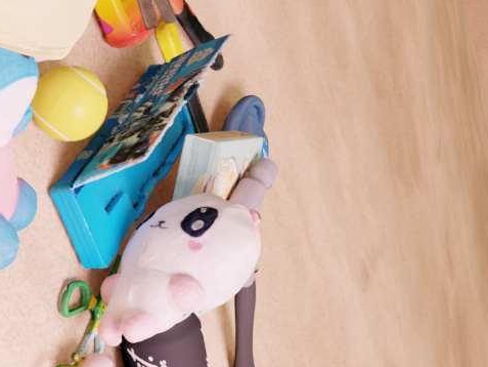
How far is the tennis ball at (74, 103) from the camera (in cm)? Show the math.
Opposite edges: (31, 104), (108, 104)
Physical size ≈ 6.6 cm
Size in pixels = 108 - 31 = 77 px
Focal length ≈ 940 px
Distance = focal length * physical size / size in pixels = 940 * 6.6 / 77 = 80.6 cm
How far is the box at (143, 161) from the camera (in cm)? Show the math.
Opposite edges: (226, 35), (74, 250)
Physical size ≈ 25.2 cm
Size in pixels = sqrt((226 - 74)^2 + (250 - 35)^2) = 263 px
Distance = focal length * physical size / size in pixels = 940 * 25.2 / 263 = 90.1 cm
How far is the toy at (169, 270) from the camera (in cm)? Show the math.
Opposite edges: (101, 294), (259, 223)
Physical size ≈ 15.7 cm
Size in pixels = sqrt((259 - 101)^2 + (294 - 223)^2) = 173 px
Distance = focal length * physical size / size in pixels = 940 * 15.7 / 173 = 85.3 cm
